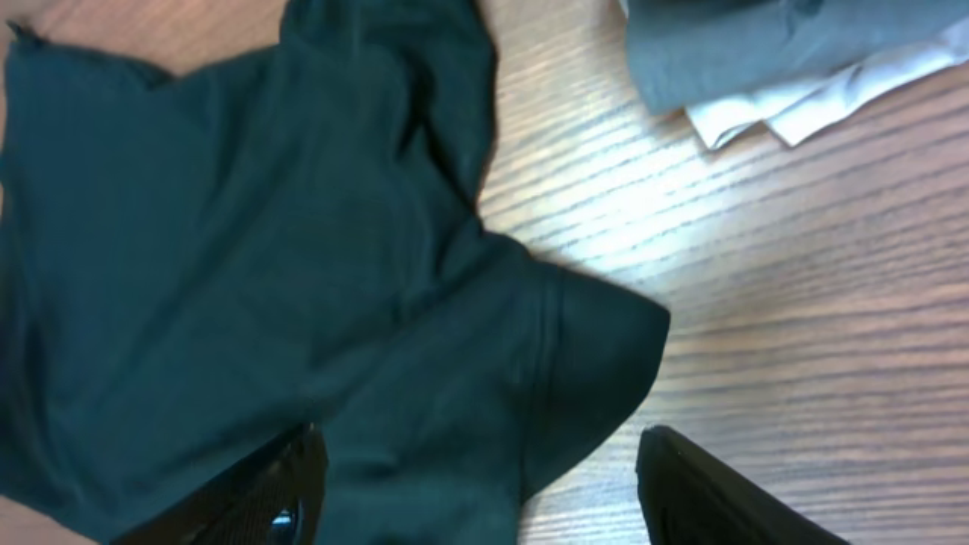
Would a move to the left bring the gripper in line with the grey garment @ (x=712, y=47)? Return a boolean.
False
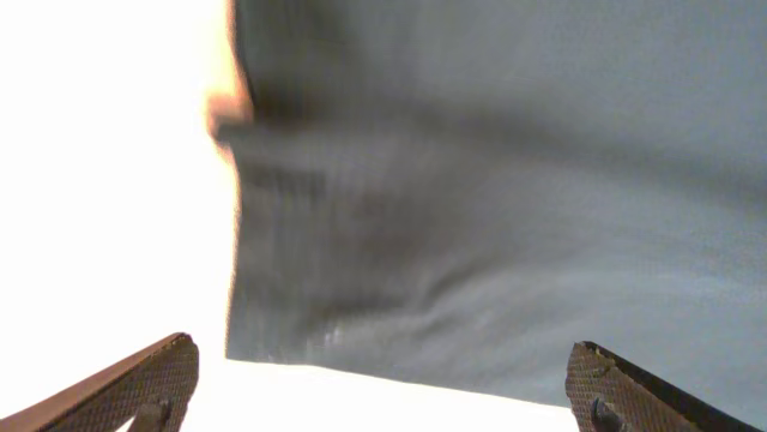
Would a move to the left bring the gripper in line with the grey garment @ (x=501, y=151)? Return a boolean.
False
